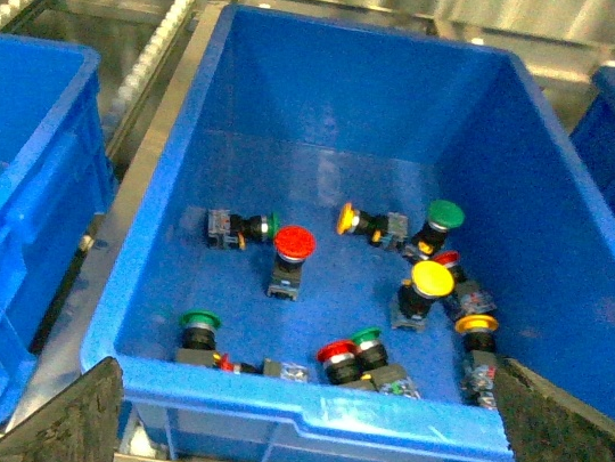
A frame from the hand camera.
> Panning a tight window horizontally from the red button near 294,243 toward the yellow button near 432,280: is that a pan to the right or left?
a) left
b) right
b
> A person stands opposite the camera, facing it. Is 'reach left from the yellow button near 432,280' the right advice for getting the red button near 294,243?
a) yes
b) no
b
